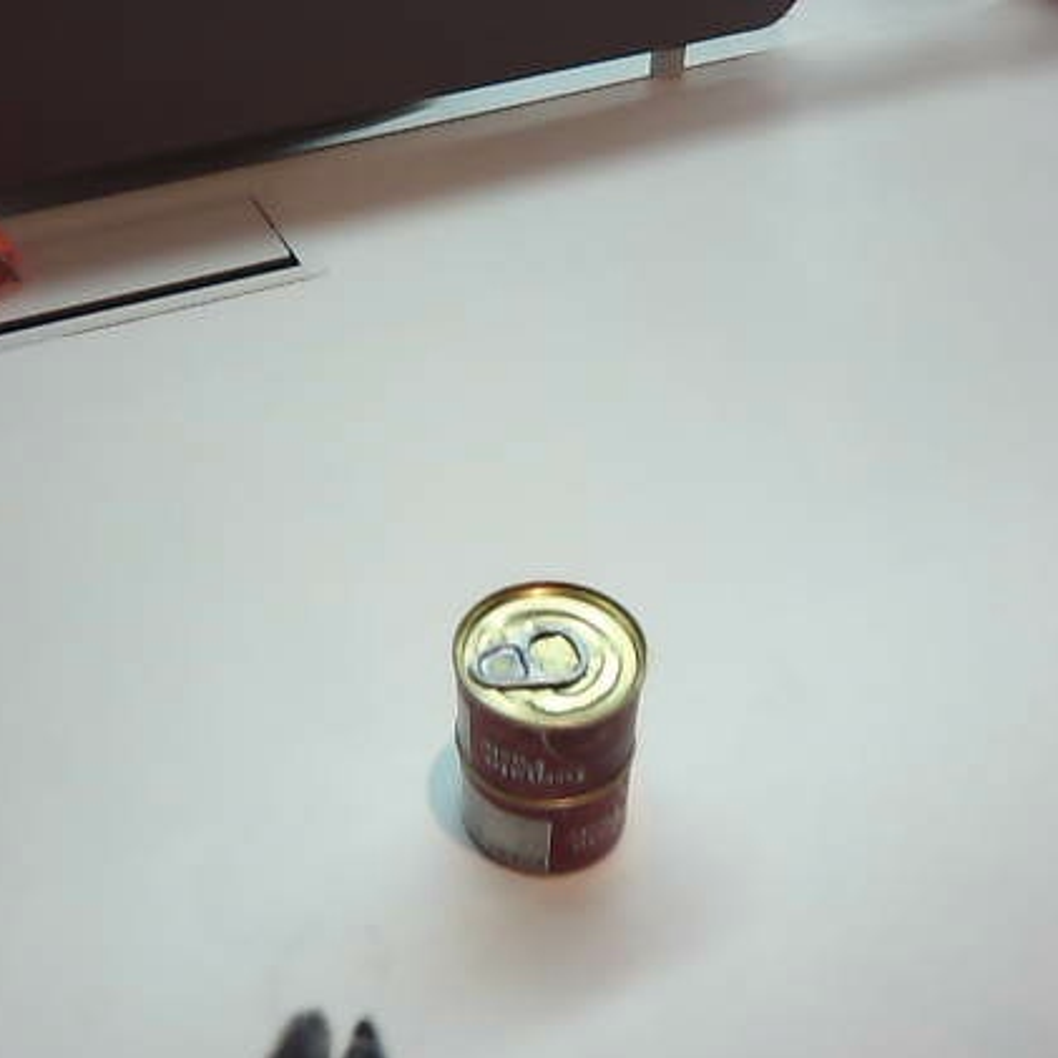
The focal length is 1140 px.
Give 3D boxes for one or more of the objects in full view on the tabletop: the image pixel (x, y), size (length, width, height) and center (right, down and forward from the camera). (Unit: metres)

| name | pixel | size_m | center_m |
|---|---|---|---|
| small tin can | [551, 677] | [0.052, 0.051, 0.073] | [0.005, 0.064, 0.338] |

